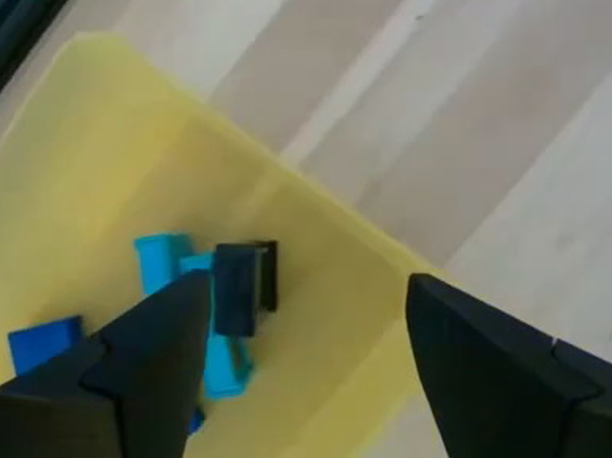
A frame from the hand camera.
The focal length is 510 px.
Relative to the end effector, the yellow tray at 119,165 falls on the left.
The yellow tray at 119,165 lies ahead of the gripper tips, along the gripper axis, by 164 mm.
